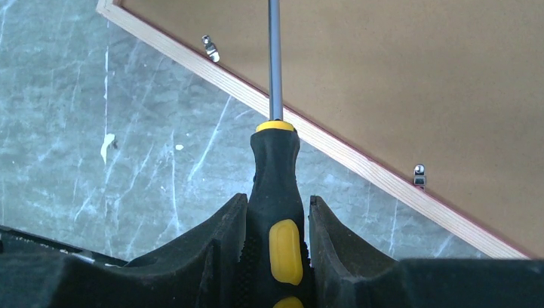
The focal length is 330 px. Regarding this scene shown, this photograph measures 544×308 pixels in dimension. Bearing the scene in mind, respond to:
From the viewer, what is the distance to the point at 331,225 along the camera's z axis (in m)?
0.102

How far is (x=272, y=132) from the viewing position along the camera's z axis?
134mm

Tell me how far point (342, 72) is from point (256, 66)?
71 mm

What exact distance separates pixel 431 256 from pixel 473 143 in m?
0.097

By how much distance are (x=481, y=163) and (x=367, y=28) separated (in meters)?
0.130

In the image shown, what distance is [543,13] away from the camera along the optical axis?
0.673ft

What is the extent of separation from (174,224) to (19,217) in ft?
0.676

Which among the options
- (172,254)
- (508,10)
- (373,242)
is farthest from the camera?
(373,242)

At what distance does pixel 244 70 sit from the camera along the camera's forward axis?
27.4 centimetres

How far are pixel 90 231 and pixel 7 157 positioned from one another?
131 millimetres

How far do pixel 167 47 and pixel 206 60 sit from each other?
4.4 cm

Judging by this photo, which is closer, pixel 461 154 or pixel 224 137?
pixel 461 154

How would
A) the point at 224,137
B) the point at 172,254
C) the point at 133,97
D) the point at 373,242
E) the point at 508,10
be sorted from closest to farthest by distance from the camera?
the point at 172,254 < the point at 508,10 < the point at 373,242 < the point at 224,137 < the point at 133,97

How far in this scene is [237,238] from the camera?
0.092m

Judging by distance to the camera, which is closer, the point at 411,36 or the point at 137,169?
the point at 411,36

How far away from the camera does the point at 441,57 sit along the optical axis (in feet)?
0.745

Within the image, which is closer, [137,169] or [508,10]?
[508,10]

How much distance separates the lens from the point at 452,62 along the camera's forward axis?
0.225m

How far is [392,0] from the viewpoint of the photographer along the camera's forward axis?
23.2 centimetres

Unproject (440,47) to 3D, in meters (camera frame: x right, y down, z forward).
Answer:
(0.120, -0.076, 0.226)

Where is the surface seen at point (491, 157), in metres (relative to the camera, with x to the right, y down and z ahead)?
(0.159, 0.002, 0.227)

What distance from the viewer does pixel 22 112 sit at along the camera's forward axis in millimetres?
367

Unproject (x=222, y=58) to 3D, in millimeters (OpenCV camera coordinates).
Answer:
(-41, -80, 279)
